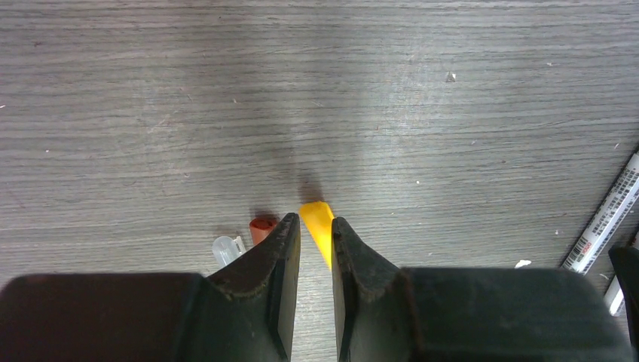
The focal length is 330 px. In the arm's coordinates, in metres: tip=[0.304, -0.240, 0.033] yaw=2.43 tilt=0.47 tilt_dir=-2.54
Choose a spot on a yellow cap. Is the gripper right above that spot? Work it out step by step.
Yellow cap: at (316, 213)
Spot straight below the gripper: (311, 210)
Offset right in the image ≈ 0.002 m
Offset up in the image ≈ -0.001 m
Image right, in the arm's axes = (cos(yaw), sin(yaw)) = (cos(2.43), sin(2.43)) = (-0.757, 0.653)
Image up, in the arm's axes = (-sin(yaw), cos(yaw)) = (-0.653, -0.757)
Move = offset right × image right + offset up × image up = 0.002 × (-0.757, 0.653) + (-0.001) × (-0.653, -0.757) = (-0.001, 0.002) m
Target = tip + move = (0.304, -0.240) + (-0.001, 0.002) = (0.303, -0.238) m
Length of the move = √((-0.001)² + 0.002²) = 0.002 m
Lined up (within 0.02 m)? 0.002 < 0.02, so yes
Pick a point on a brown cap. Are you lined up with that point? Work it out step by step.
Brown cap: at (262, 225)
Spot straight below the gripper: (311, 210)
Offset right in the image ≈ -0.024 m
Offset up in the image ≈ -0.007 m
Image right, in the arm's axes = (cos(yaw), sin(yaw)) = (cos(2.43), sin(2.43)) = (-0.757, 0.653)
Image up, in the arm's axes = (-sin(yaw), cos(yaw)) = (-0.653, -0.757)
Move = offset right × image right + offset up × image up = -0.024 × (-0.757, 0.653) + (-0.007) × (-0.653, -0.757) = (0.023, -0.010) m
Target = tip + move = (0.304, -0.240) + (0.023, -0.010) = (0.327, -0.250) m
Length of the move = √(0.023² + (-0.010)²) = 0.025 m
Lined up (within 0.02 m)? 0.025 ≥ 0.02, so no
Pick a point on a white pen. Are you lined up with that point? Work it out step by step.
White pen: at (604, 222)
Spot straight below the gripper: (311, 210)
Offset right in the image ≈ 0.163 m
Offset up in the image ≈ -0.015 m
Image right, in the arm's axes = (cos(yaw), sin(yaw)) = (cos(2.43), sin(2.43)) = (-0.757, 0.653)
Image up, in the arm's axes = (-sin(yaw), cos(yaw)) = (-0.653, -0.757)
Move = offset right × image right + offset up × image up = 0.163 × (-0.757, 0.653) + (-0.015) × (-0.653, -0.757) = (-0.114, 0.118) m
Target = tip + move = (0.304, -0.240) + (-0.114, 0.118) = (0.190, -0.122) m
Length of the move = √((-0.114)² + 0.118²) = 0.164 m
Lined up (within 0.02 m)? 0.164 ≥ 0.02, so no
